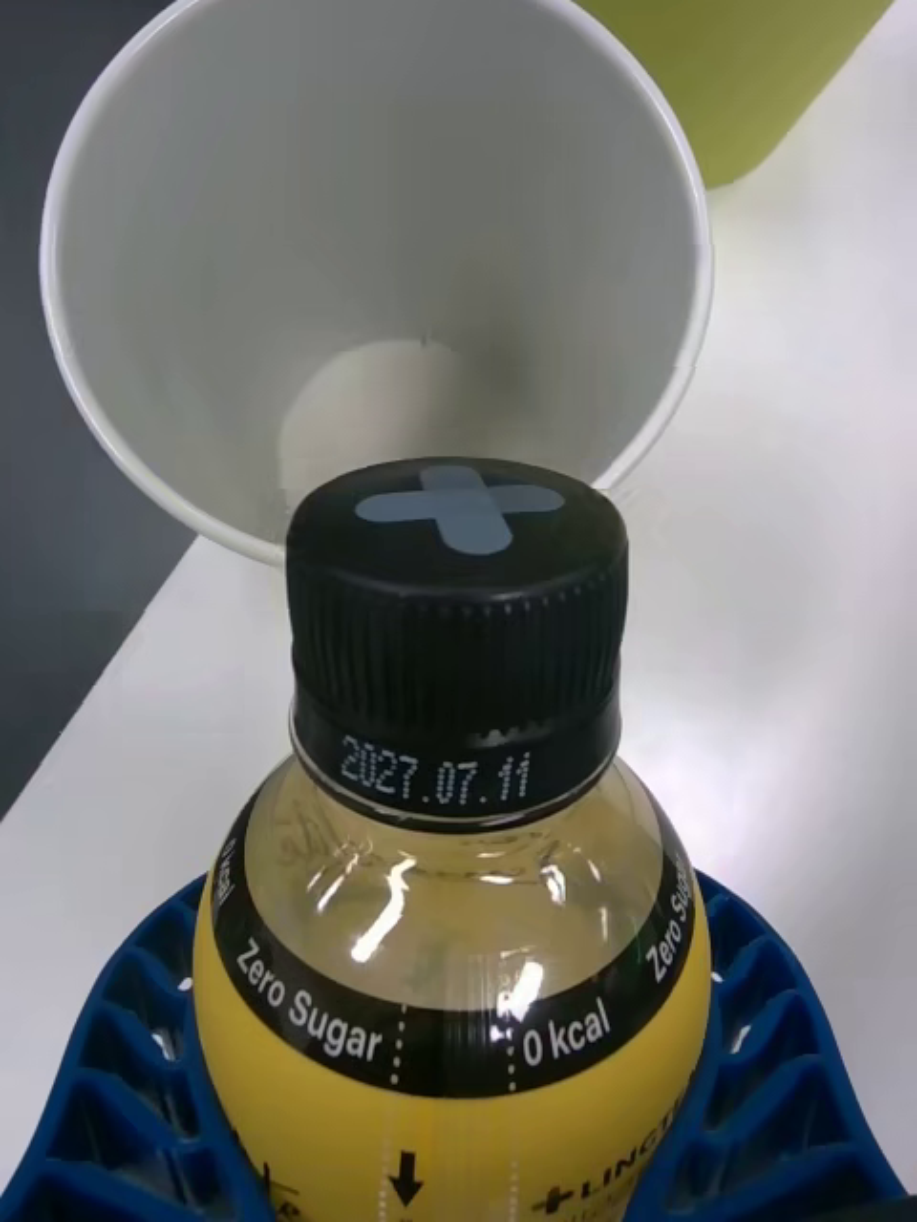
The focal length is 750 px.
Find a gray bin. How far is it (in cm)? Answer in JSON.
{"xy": [383, 249], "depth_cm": 38.8}
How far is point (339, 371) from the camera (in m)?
0.456
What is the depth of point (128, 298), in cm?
26.9
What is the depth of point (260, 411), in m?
0.414
